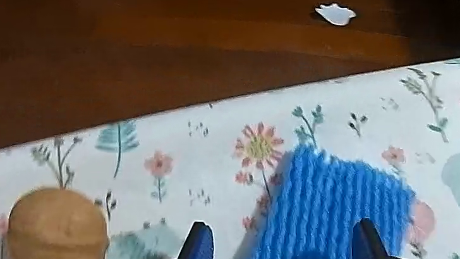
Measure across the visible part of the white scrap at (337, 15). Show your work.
Actual span ≈ 11.0 cm
Opposite edges: (315, 7), (351, 20)
Apparent span = √((351 − 315)² + (20 − 7)²) = 38 px
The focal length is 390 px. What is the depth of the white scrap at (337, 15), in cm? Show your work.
Distance from the camera = focal length × actual span ÷ apparent span = 390 × 11.0 ÷ 38 = 112.9 cm
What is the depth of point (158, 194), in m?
0.154
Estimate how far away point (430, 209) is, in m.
0.167
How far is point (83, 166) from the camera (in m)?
0.151
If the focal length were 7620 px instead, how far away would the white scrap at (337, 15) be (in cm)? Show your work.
Distance from the camera = focal length × actual span ÷ apparent span = 7620 × 11.0 ÷ 38 = 2205.8 cm
